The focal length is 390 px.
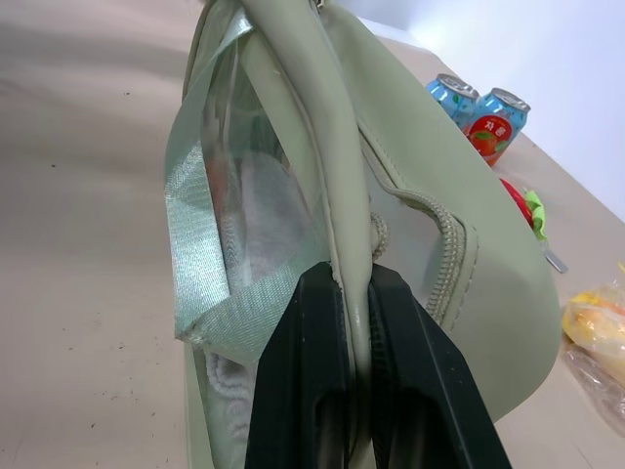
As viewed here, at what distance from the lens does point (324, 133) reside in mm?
103

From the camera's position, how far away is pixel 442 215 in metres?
0.094

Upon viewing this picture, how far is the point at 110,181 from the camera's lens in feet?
0.893

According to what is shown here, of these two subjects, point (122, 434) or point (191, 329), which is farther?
point (122, 434)

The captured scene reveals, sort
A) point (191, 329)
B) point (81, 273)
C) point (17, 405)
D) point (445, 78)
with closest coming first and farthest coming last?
point (191, 329) < point (17, 405) < point (81, 273) < point (445, 78)

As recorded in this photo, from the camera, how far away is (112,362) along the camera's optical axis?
0.185m

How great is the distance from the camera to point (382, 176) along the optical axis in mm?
109

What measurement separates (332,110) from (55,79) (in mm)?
339

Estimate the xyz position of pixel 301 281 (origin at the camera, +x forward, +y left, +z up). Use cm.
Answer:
(7.9, 0.1, -1.0)

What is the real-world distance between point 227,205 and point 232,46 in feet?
0.218

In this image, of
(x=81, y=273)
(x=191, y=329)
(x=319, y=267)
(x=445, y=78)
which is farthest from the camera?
(x=445, y=78)

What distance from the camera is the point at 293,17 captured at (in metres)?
0.122

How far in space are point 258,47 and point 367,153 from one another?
0.057 meters

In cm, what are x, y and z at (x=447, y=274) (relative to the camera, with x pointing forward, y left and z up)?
(8.8, -3.2, -0.9)

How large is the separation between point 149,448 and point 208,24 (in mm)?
201

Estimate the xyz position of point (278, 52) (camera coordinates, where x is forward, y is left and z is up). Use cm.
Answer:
(12.1, 0.9, 5.7)

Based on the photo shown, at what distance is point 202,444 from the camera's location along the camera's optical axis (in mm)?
165

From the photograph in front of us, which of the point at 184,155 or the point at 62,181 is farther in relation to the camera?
the point at 62,181

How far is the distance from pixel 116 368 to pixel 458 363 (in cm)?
17.3

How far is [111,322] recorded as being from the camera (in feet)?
0.653

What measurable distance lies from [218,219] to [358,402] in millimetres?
118

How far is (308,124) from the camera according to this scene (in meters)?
0.111
